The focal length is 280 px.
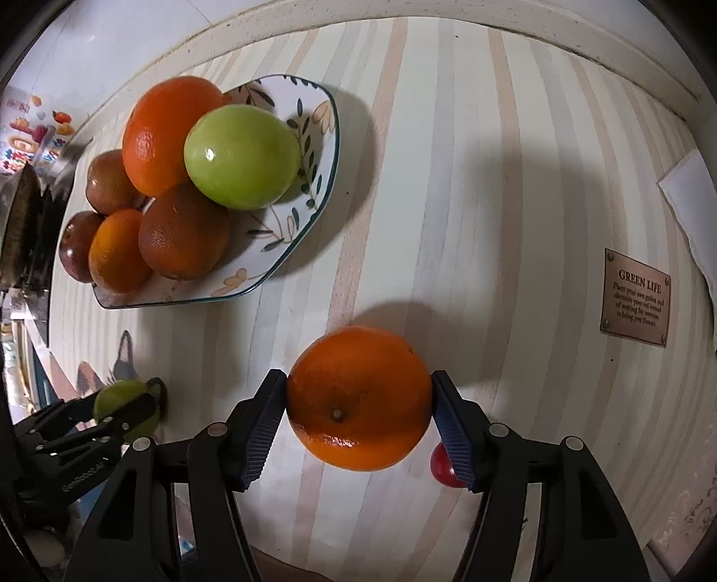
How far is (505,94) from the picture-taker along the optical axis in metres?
0.126

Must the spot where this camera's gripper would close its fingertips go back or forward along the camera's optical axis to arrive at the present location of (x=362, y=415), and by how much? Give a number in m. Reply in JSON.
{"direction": "back", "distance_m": 0.044}

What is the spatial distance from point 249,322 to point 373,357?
0.320 ft

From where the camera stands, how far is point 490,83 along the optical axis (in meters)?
0.128

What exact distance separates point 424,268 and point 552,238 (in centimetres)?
7.5

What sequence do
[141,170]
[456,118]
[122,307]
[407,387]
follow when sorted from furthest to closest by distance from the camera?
[122,307] > [456,118] > [141,170] > [407,387]

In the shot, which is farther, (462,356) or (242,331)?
(242,331)

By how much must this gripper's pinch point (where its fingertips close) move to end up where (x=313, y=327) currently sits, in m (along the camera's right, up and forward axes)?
(-0.024, 0.024, 0.019)

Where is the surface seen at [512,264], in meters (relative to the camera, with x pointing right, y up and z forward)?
(0.079, 0.020, 0.125)

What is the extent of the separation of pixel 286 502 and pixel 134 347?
18.7cm

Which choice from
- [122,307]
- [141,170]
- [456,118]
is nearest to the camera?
[141,170]

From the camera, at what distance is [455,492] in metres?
0.123

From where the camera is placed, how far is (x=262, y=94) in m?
0.145

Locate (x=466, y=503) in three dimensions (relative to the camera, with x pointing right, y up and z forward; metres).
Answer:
(0.064, -0.116, 0.121)

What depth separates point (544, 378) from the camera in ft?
0.384

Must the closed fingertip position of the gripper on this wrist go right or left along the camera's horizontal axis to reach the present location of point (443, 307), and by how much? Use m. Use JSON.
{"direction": "right", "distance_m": 0.042}

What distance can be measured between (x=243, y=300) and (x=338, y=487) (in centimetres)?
12.8

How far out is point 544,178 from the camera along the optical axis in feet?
0.395

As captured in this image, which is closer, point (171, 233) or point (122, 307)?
point (171, 233)

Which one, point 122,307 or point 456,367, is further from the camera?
point 122,307

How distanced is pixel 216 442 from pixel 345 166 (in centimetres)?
15.0

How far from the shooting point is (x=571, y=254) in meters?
0.116

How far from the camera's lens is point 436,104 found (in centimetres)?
13.7

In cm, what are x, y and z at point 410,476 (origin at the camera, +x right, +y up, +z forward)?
(3.0, -9.6, 13.0)

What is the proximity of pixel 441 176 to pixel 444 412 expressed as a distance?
0.119m

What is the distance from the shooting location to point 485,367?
12.6 cm

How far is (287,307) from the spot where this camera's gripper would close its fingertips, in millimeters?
58
